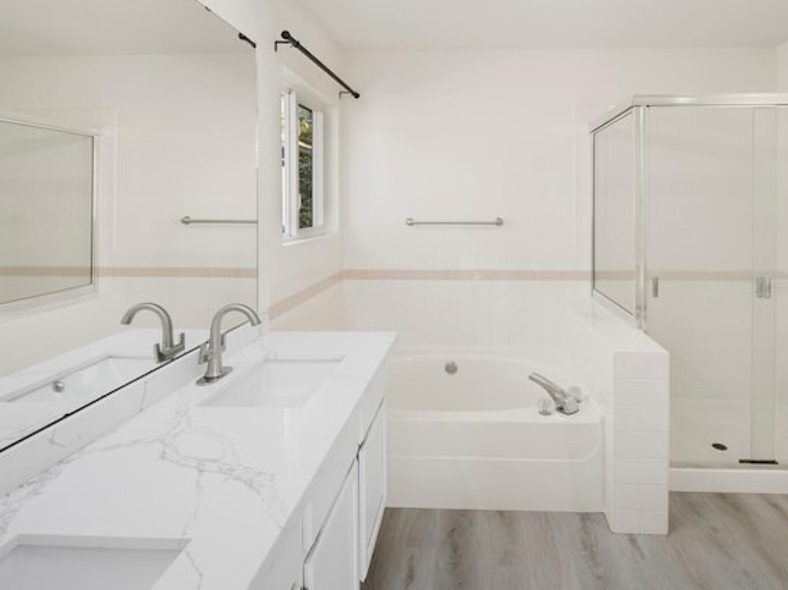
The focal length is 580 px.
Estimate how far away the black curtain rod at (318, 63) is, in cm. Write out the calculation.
Opposite edges: (280, 32), (357, 99)
Actual size ~ 44.8 cm
Size in the image = sqrt((357 - 280)**2 + (99 - 32)**2) = 102 px
Depth = focal length * actual size / size in the image = 580 * 44.8 / 102 = 254.7 cm
